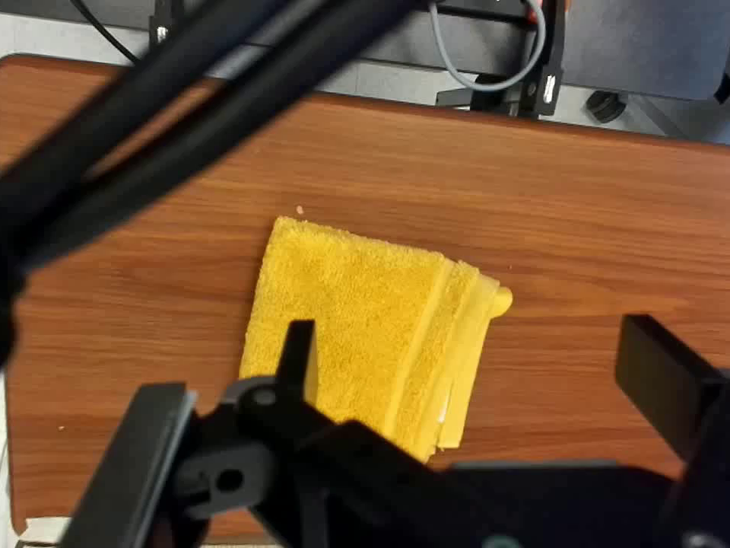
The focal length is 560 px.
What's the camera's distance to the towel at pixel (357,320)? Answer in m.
Depth: 0.404 m.
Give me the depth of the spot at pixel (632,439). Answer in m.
It's about 0.505 m away.
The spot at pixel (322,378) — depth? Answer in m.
Around 0.415 m.
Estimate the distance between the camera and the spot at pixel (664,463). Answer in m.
Close to 0.519 m.
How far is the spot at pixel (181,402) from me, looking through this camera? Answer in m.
Maybe 0.111 m.
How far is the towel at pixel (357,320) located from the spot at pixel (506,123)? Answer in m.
Somewhere around 0.179 m.
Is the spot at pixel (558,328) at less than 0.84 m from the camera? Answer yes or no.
Yes.
